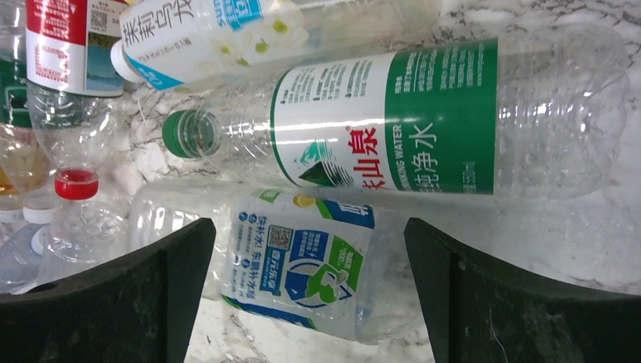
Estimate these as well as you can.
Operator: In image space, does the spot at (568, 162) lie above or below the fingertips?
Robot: In the frame, the spot at (568, 162) is above the fingertips.
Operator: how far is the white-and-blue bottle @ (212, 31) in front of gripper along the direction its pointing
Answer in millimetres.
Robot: Roughly 78 millimetres ahead of the tips.
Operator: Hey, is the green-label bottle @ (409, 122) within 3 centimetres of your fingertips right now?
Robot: No
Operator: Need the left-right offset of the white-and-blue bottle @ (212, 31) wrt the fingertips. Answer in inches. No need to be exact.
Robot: Should be 2 inches left.
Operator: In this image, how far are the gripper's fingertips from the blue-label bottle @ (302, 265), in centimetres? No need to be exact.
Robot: The fingertips are 2 centimetres from the blue-label bottle @ (302, 265).
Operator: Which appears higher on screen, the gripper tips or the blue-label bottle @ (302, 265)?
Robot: In the image, the gripper tips appear higher than the blue-label bottle @ (302, 265).
